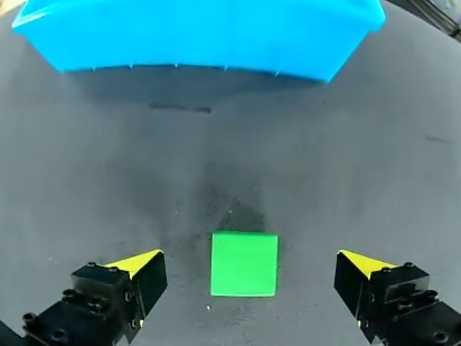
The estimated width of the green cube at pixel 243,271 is 2.9cm.
